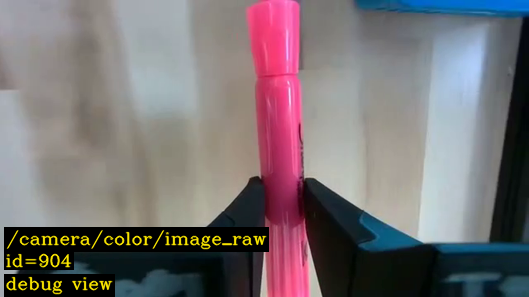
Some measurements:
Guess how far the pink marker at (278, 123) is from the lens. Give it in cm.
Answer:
10.1 centimetres
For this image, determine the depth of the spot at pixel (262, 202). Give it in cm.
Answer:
8.2 centimetres
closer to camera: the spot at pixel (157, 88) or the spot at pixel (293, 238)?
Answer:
The spot at pixel (293, 238)
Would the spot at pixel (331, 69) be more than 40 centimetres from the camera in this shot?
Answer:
No
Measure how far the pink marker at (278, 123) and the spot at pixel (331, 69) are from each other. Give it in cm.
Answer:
7.8 centimetres
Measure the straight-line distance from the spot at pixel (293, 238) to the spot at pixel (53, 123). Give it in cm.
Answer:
14.1 centimetres
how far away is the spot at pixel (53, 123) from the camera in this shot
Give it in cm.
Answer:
14.6 centimetres
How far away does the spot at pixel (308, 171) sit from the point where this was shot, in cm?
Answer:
17.1 centimetres
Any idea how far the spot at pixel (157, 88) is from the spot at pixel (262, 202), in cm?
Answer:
10.2 centimetres
